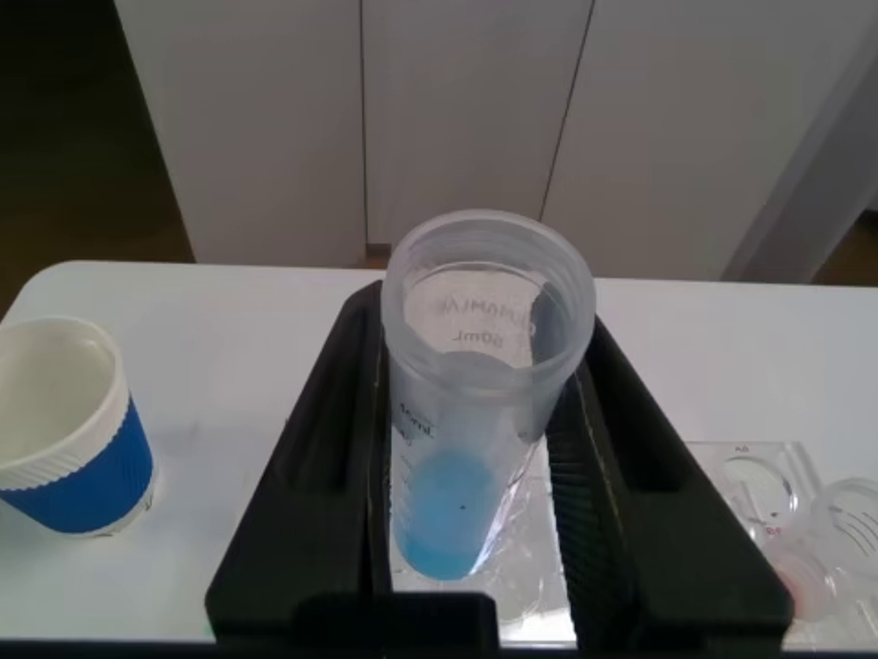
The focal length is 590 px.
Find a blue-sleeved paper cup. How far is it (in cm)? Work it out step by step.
Location: (26, 423)
Edge pixels: (4, 500), (101, 330)
Apparent size = sqrt((101 - 4)^2 + (500 - 330)^2) = 196 px
Actual size: about 7.8 cm
Depth = focal length * actual size / apparent size = 590 * 7.8 / 196 = 23.5 cm
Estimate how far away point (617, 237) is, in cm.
120.4
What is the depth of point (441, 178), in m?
1.270
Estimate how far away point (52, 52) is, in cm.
223.5
